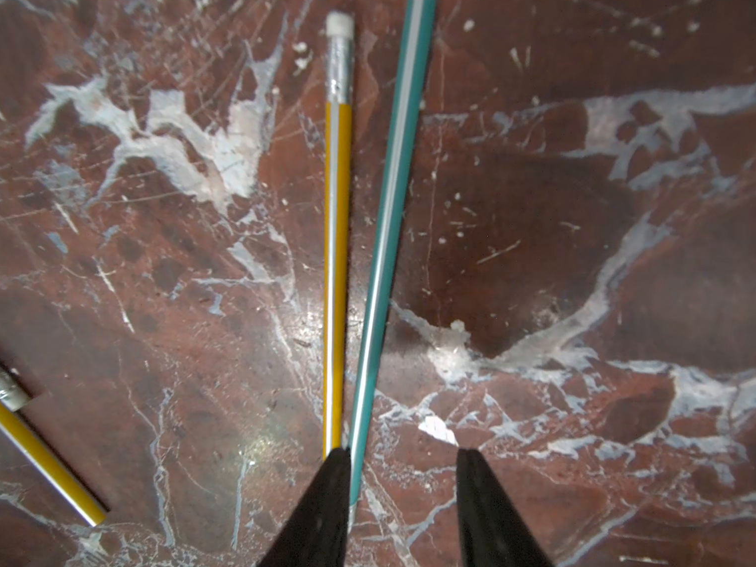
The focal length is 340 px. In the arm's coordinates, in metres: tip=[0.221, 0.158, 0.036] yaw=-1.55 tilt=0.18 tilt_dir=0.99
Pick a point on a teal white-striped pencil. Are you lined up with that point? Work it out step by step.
Teal white-striped pencil: at (390, 217)
Where the gripper would land: (418, 384)
Offset right in the image ≈ -0.010 m
Offset up in the image ≈ 0.059 m
Image right, in the arm's axes = (cos(yaw), sin(yaw)) = (cos(-1.55), sin(-1.55)) = (0.021, -1.000)
Image up, in the arm's axes = (-sin(yaw), cos(yaw)) = (1.000, 0.021)
Move = offset right × image right + offset up × image up = -0.010 × (0.021, -1.000) + 0.059 × (1.000, 0.021) = (0.059, 0.011) m
New position = tip + move = (0.221, 0.158) + (0.059, 0.011) = (0.280, 0.169) m
Distance to move = √(0.059² + 0.011²) = 0.060 m
Lined up (within 0.02 m)? 0.060 ≥ 0.02, so no
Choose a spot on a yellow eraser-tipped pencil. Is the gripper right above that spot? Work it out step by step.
Yellow eraser-tipped pencil: at (337, 228)
Where the gripper would land: (418, 384)
Offset right in the image ≈ -0.026 m
Offset up in the image ≈ 0.055 m
Image right, in the arm's axes = (cos(yaw), sin(yaw)) = (cos(-1.55), sin(-1.55)) = (0.021, -1.000)
Image up, in the arm's axes = (-sin(yaw), cos(yaw)) = (1.000, 0.021)
Move = offset right × image right + offset up × image up = -0.026 × (0.021, -1.000) + 0.055 × (1.000, 0.021) = (0.054, 0.027) m
New position = tip + move = (0.221, 0.158) + (0.054, 0.027) = (0.275, 0.185) m
Distance to move = √(0.054² + 0.027²) = 0.060 m
Lined up (within 0.02 m)? 0.060 ≥ 0.02, so no
